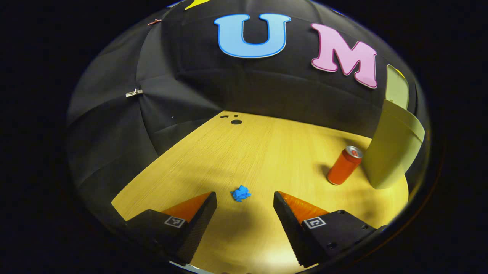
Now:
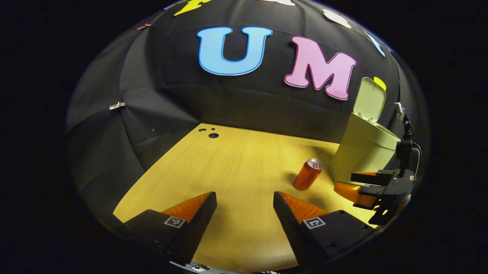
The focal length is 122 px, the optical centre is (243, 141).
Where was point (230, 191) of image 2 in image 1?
[252, 183]
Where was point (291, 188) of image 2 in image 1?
[323, 182]
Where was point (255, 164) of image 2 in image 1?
[283, 153]
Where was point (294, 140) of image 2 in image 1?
[324, 130]
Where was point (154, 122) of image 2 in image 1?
[173, 109]
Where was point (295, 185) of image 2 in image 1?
[328, 178]
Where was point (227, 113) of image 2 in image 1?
[251, 99]
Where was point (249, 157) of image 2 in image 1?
[277, 145]
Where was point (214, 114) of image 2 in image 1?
[237, 101]
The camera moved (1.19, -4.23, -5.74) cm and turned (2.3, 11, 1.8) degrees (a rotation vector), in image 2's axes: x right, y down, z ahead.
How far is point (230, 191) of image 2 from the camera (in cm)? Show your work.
In image 1: (252, 183)
Lens distortion: too large to triangulate
Depth ≈ 32.3 cm
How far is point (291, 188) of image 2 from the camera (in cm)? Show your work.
In image 1: (323, 182)
Lens distortion: too large to triangulate
Depth ≈ 34.7 cm
